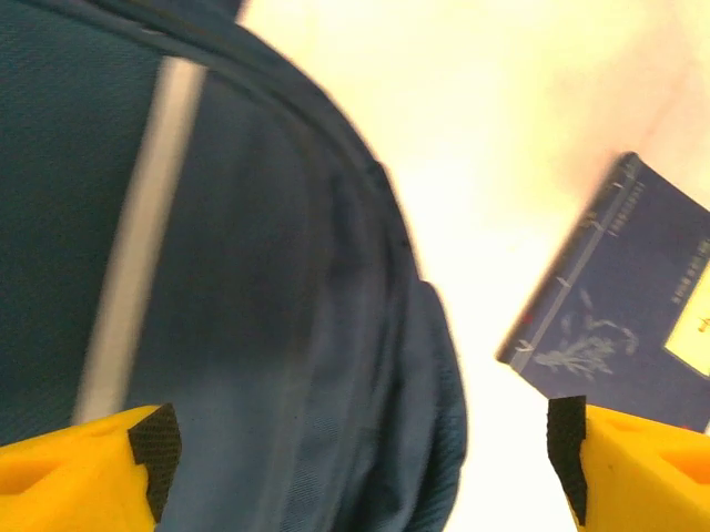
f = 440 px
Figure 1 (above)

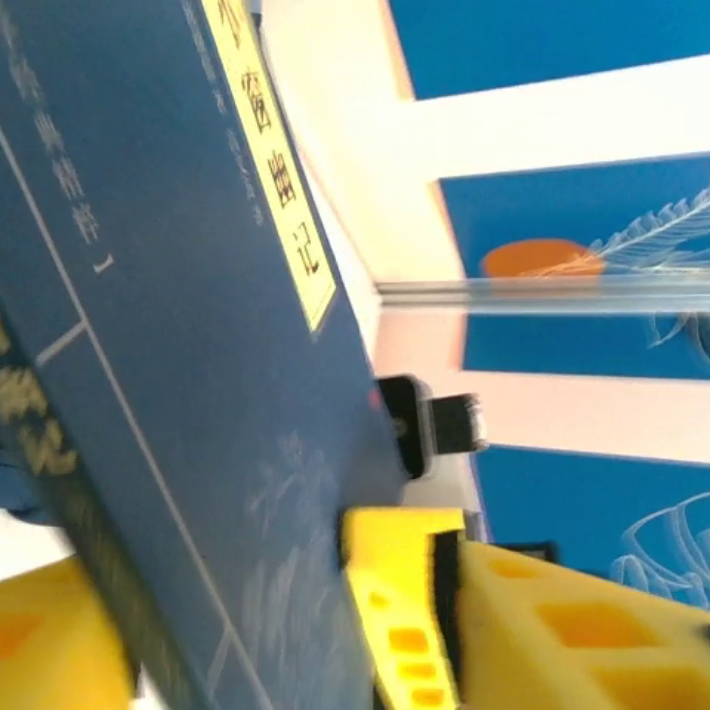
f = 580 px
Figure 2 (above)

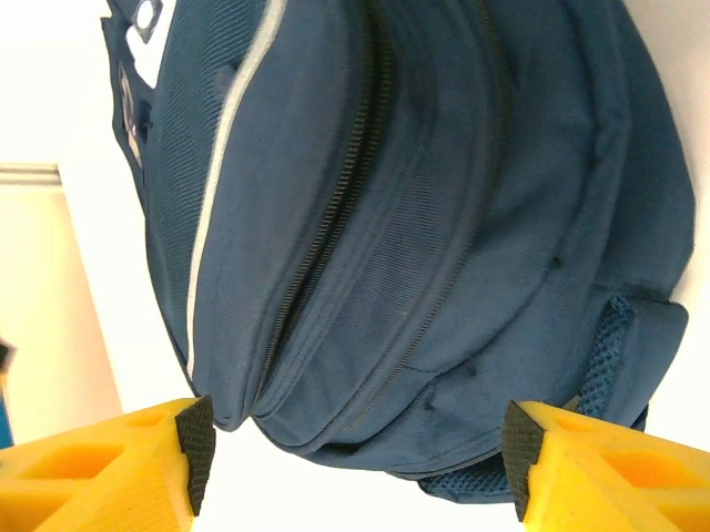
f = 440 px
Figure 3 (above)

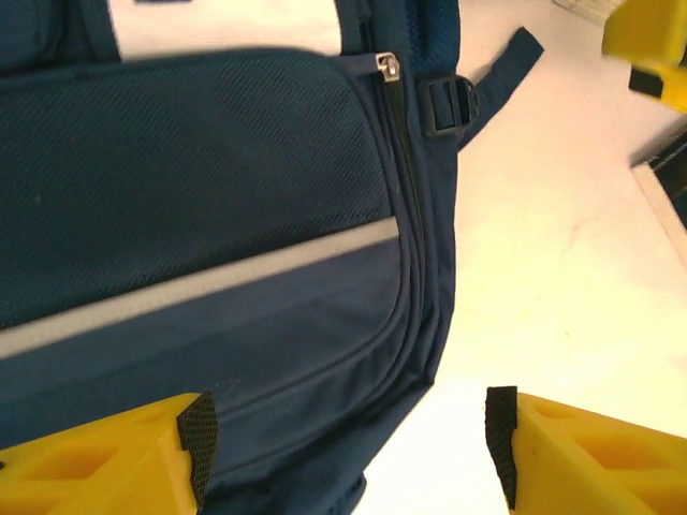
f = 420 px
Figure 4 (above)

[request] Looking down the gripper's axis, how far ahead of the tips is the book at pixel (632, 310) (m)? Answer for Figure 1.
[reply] 0.175m
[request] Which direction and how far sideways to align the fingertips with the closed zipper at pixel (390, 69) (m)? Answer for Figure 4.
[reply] right: 0.022m
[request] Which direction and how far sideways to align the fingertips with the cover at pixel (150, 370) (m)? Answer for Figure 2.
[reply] left: 0.020m
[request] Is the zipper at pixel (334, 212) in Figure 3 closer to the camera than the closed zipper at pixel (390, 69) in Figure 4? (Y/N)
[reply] Y
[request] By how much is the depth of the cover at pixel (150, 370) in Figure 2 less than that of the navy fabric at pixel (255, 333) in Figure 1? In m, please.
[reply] 0.069m
